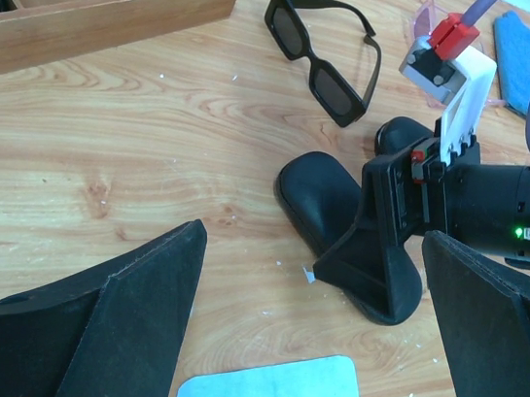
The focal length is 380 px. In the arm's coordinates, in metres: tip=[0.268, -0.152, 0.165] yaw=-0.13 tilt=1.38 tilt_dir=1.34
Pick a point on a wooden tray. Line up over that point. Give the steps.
Wooden tray: at (73, 4)
Spot straight below the gripper: (217, 302)
Gap right in the image ≈ -0.138 m
Gap up in the image ≈ 0.173 m
Image right, in the arm's axes = (cos(yaw), sin(yaw)) = (cos(-0.13), sin(-0.13)) = (0.992, -0.130)
Image up, in the arm's axes = (-sin(yaw), cos(yaw)) = (0.130, 0.992)
Move = gap right * image right + gap up * image up = -0.138 * (0.992, -0.130) + 0.173 * (0.130, 0.992) = (-0.114, 0.190) m
Goal = tip + move = (0.268, -0.152) + (-0.114, 0.190) = (0.154, 0.038) m
Distance to move = sqrt((-0.114)^2 + 0.190^2) = 0.222 m
Lined up before moving (within 0.02 m)? 0.222 >= 0.02, so no
